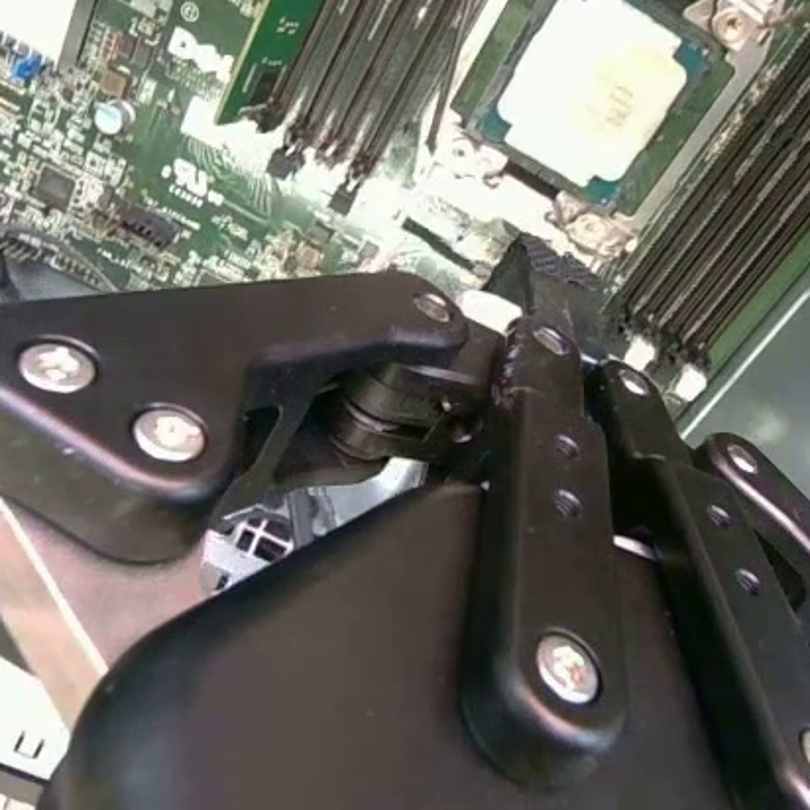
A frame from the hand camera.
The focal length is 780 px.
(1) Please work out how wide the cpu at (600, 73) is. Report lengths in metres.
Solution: about 0.044 metres
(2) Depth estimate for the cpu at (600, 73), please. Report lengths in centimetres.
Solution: about 21.7 centimetres
